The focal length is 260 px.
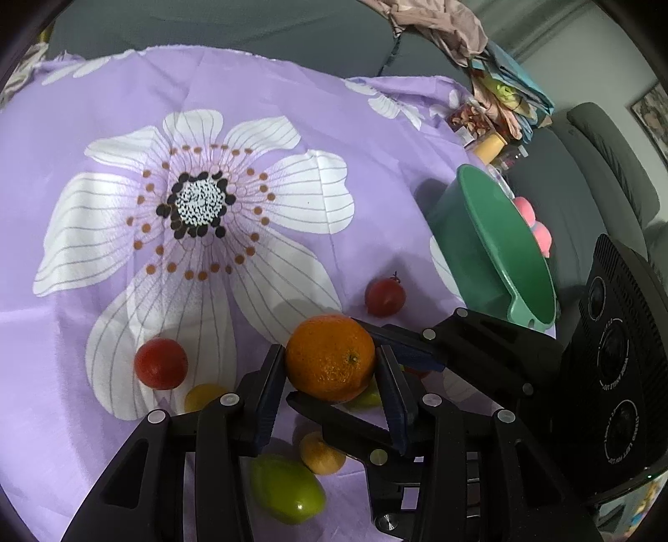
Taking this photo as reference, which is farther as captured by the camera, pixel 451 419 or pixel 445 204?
pixel 445 204

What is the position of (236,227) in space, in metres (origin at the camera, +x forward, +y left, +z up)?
(0.154, 0.062, 0.037)

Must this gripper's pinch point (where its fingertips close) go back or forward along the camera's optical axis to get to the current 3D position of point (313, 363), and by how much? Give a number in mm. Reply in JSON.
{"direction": "back", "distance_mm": 30}

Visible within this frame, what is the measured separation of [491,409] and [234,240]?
23.9 centimetres

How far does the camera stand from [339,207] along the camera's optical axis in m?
0.19

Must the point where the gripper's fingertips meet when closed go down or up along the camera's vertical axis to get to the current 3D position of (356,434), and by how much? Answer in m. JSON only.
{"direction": "down", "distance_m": 0.024}

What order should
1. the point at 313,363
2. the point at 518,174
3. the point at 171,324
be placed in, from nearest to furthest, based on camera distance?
the point at 313,363 → the point at 171,324 → the point at 518,174

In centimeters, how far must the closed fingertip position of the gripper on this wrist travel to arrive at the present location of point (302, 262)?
7.0

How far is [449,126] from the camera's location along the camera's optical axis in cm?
47.6

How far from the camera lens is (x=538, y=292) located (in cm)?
25.8

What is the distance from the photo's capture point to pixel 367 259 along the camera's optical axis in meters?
0.20

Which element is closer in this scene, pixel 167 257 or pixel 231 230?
pixel 167 257

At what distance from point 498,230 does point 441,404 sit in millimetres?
331

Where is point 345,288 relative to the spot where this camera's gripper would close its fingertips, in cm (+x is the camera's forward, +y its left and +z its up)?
(5.6, -0.9, 3.2)

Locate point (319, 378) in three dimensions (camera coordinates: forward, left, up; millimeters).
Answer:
(100, 5, -38)

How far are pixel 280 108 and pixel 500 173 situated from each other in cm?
71.7

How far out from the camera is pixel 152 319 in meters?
0.12

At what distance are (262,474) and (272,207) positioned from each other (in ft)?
0.54

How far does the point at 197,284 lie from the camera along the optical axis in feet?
0.44

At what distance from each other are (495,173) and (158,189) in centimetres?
84.1

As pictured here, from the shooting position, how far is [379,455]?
0.08 metres

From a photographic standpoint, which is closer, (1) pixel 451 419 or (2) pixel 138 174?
(1) pixel 451 419

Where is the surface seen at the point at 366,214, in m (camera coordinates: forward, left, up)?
(0.203, -0.028, 0.058)

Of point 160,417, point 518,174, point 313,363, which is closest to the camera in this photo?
point 160,417

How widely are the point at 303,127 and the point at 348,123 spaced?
9.5cm

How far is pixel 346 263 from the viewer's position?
192mm

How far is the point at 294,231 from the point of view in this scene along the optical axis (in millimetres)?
176
